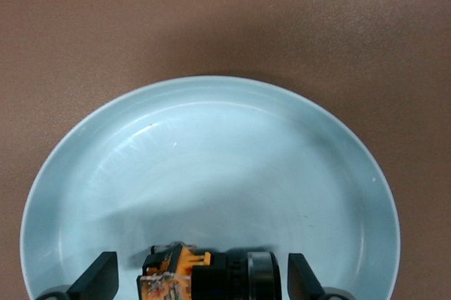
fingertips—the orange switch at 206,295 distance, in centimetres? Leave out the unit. 3
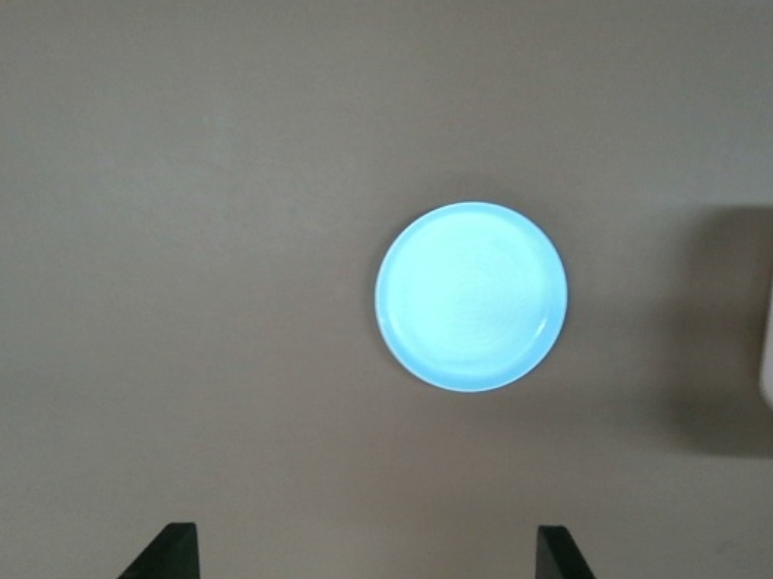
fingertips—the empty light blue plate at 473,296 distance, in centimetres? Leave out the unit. 43
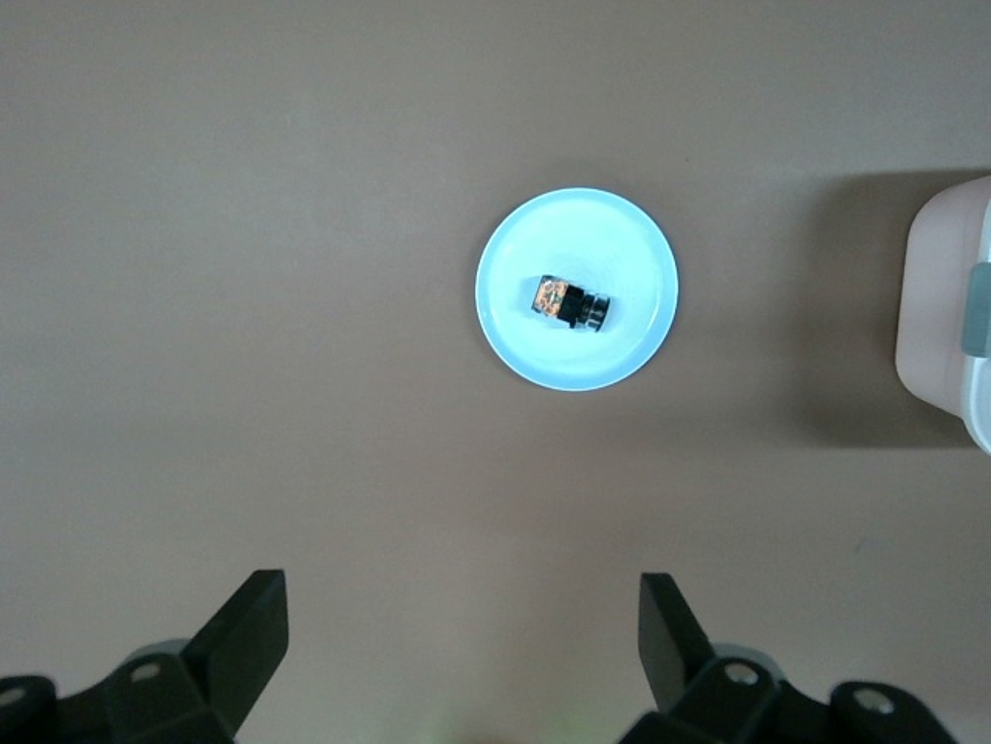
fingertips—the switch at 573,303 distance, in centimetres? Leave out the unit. 41
